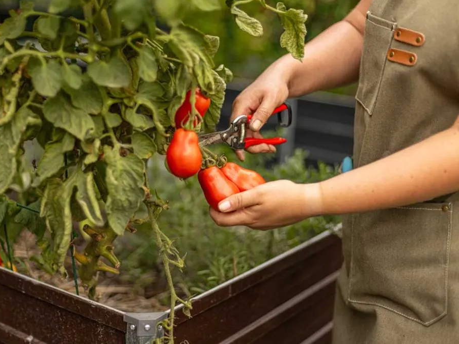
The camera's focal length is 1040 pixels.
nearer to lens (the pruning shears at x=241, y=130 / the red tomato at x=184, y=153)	The red tomato
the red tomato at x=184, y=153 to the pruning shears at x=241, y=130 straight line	0.31 m
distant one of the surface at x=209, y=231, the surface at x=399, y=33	The surface at x=209, y=231
